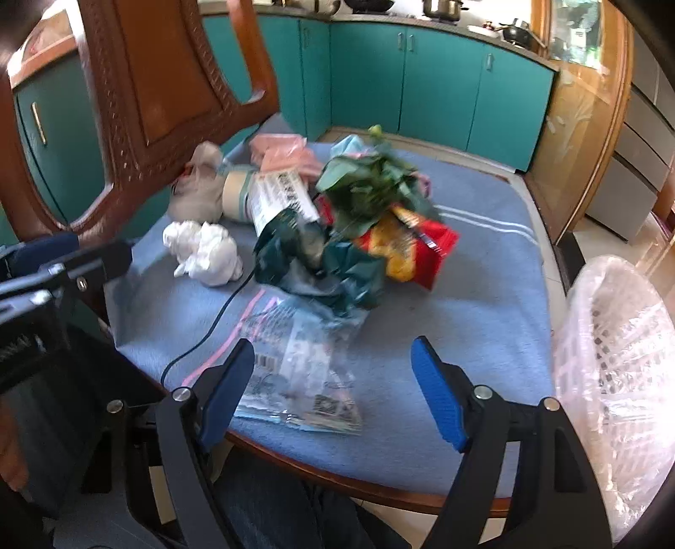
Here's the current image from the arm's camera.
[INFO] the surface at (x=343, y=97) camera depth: 131.3 centimeters
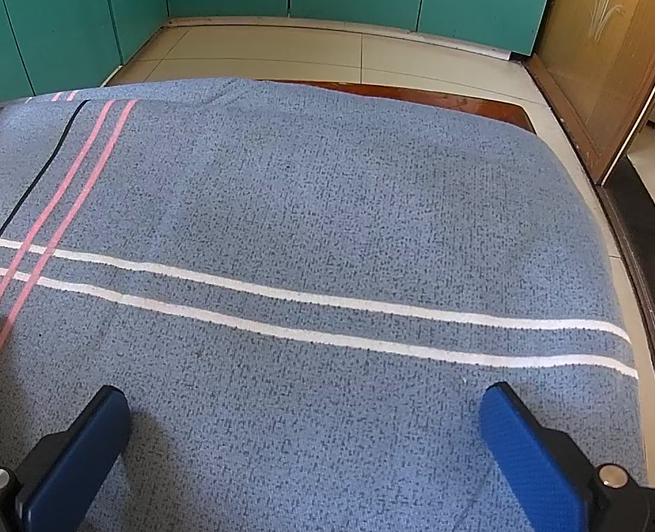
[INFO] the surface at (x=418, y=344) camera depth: 12.4 centimeters
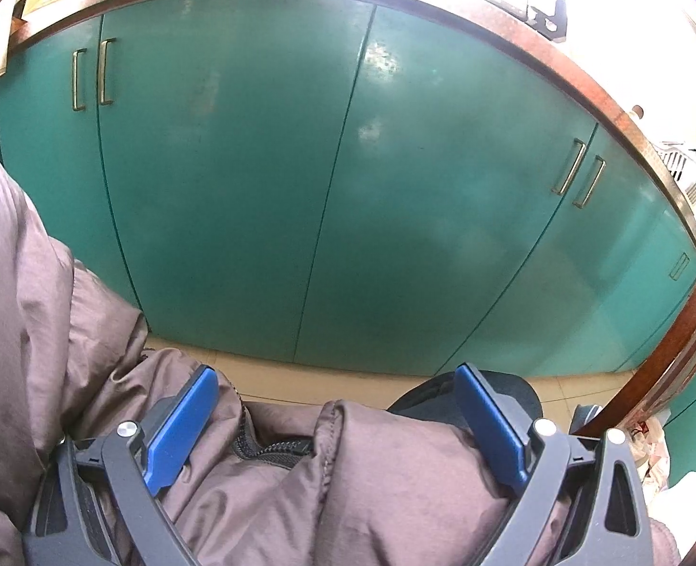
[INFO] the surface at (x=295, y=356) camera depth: 67.8 centimeters
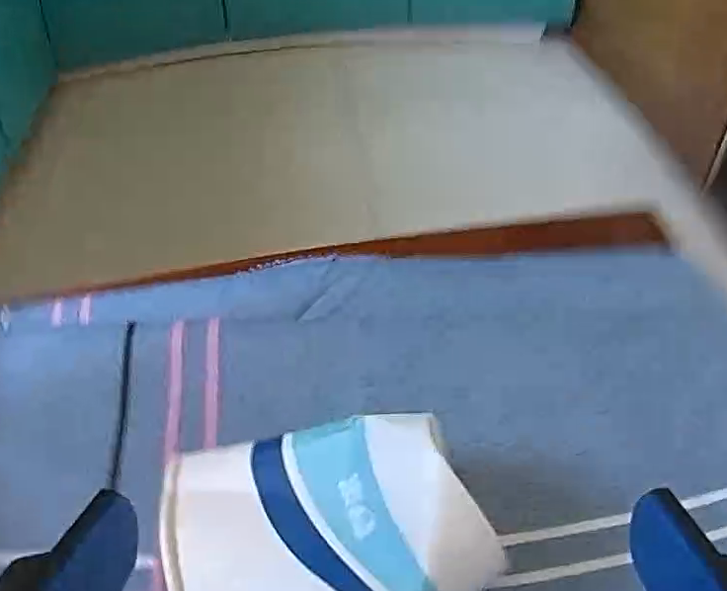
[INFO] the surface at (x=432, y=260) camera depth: 24.1 centimeters
